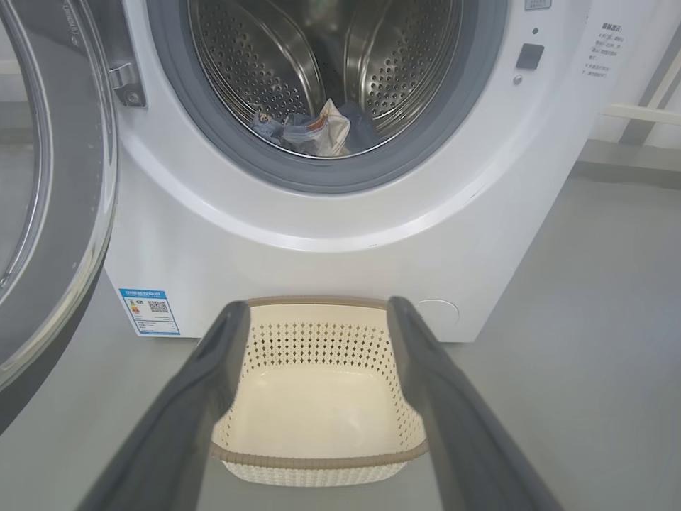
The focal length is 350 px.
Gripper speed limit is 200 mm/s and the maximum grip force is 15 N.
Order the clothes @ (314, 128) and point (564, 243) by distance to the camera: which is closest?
The clothes @ (314, 128).
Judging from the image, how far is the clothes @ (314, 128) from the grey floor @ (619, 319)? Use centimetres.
Approx. 71.2 cm.
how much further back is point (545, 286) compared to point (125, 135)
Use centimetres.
Approx. 42.3 cm.
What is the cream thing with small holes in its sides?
It is a laundry basket.
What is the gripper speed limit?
The gripper speed limit is 200 mm/s.
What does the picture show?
A gripper is above a cream basket on a grey floor, in front of an open white front-loading washing machine with some clothes in its drum.
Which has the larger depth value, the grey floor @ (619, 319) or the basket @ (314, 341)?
The grey floor.
